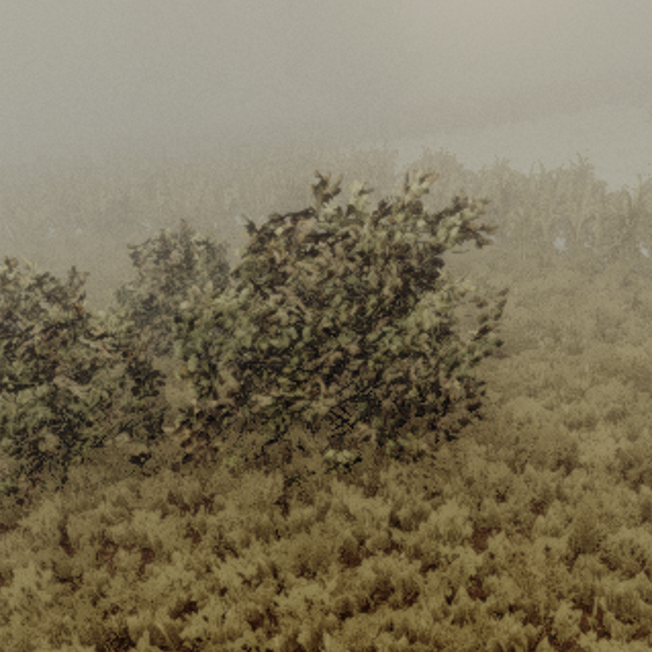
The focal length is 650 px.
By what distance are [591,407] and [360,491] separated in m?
3.61

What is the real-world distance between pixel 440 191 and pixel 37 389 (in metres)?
15.5

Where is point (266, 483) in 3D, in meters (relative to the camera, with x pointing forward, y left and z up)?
(7.51, 0.70, -1.88)

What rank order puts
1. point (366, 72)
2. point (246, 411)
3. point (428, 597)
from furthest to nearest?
point (366, 72) > point (246, 411) > point (428, 597)

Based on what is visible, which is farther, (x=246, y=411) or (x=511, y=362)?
(x=511, y=362)

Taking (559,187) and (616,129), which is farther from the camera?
(616,129)

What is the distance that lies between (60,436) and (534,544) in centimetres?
631

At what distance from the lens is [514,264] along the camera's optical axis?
16.3 metres

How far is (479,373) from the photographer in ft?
34.5

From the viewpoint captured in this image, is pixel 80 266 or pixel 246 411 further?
pixel 80 266

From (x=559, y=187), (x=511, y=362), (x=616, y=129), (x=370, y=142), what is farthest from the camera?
(x=370, y=142)

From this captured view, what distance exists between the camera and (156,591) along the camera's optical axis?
616 cm

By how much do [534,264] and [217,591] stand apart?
37.2 ft

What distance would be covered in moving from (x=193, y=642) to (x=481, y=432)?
15.1 feet

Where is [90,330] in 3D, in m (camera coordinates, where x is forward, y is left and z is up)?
(8.57, 3.05, -0.11)

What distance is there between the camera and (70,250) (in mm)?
22910

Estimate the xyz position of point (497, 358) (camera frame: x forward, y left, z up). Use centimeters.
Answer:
(1101, -285, -62)

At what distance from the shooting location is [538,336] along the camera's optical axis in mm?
11745

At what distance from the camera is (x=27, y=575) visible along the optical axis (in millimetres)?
6443

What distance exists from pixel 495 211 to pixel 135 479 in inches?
527

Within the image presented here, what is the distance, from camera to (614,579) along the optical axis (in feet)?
19.2
